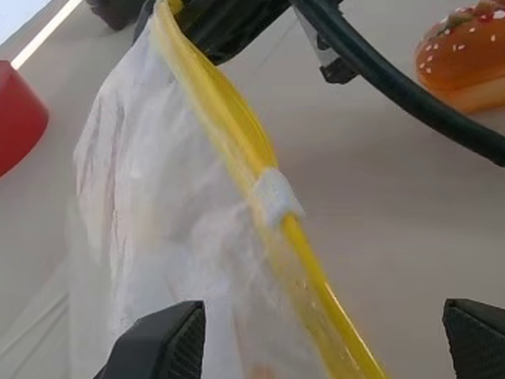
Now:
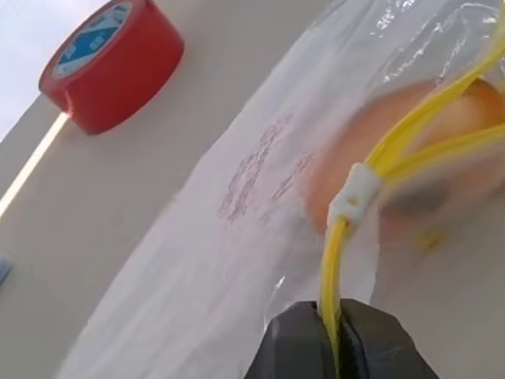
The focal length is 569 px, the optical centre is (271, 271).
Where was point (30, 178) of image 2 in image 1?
out of view
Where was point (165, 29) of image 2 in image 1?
[30, 102]
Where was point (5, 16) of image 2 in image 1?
out of view
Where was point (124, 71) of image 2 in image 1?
out of view
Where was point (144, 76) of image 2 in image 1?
[2, 148]
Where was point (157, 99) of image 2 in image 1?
[14, 172]
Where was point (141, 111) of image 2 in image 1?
out of view
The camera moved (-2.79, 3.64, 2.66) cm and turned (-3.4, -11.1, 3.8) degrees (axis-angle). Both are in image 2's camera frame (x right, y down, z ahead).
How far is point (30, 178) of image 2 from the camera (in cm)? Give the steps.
In image 1: out of view, so can't triangulate
Depth by eye ≈ 46.7 cm
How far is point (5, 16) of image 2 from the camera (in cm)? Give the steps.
In image 1: out of view, so can't triangulate
Depth by eye ≈ 72.5 cm
